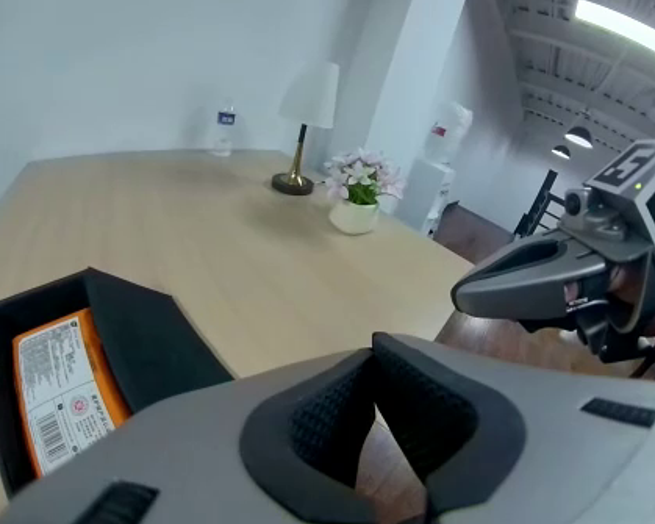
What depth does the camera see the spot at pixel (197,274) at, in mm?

360 mm

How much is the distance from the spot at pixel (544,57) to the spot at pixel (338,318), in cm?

462.8 cm

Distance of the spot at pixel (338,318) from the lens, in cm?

35.7 cm

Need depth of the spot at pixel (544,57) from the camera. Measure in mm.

1757 mm

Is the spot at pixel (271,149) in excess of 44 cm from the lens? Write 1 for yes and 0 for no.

1

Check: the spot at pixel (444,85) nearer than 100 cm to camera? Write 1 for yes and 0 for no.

0

